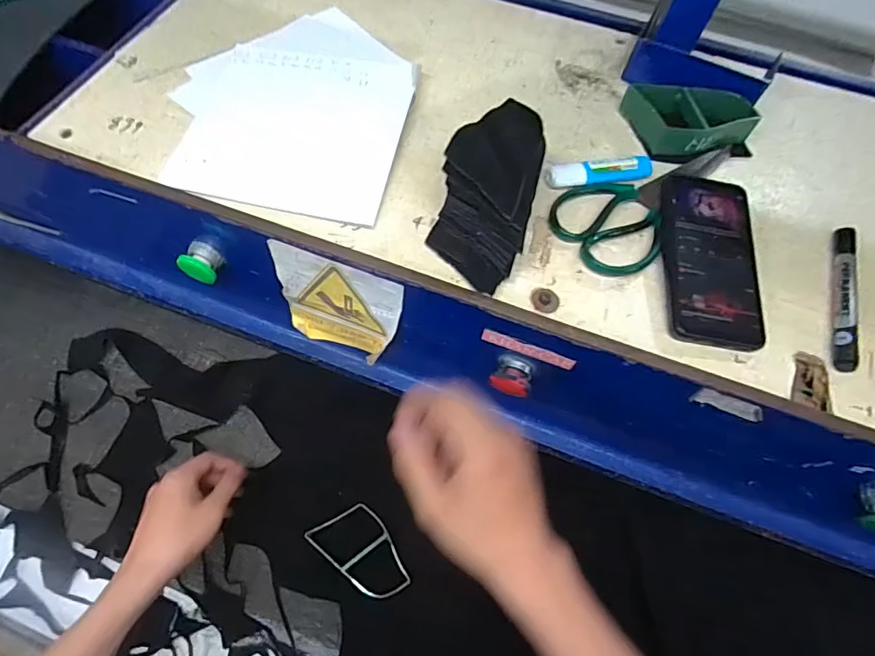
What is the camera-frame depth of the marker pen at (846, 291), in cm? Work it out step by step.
Edges: (844, 227), (844, 372)
Physical size across the view: about 12.4 cm
Size in pixels = 372 - 227 = 145 px
Focal length: about 490 px
Distance = focal length * physical size / size in pixels = 490 * 12.4 / 145 = 41.9 cm
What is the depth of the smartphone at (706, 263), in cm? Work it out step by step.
Edges: (700, 177), (719, 347)
Physical size across the view: about 14.6 cm
Size in pixels = sqrt((719 - 700)^2 + (347 - 177)^2) = 171 px
Distance = focal length * physical size / size in pixels = 490 * 14.6 / 171 = 41.8 cm
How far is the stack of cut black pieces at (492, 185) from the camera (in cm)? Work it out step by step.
Edges: (511, 98), (467, 282)
Physical size across the view: about 15.5 cm
Size in pixels = sqrt((511 - 467)^2 + (282 - 98)^2) = 189 px
Distance = focal length * physical size / size in pixels = 490 * 15.5 / 189 = 40.2 cm
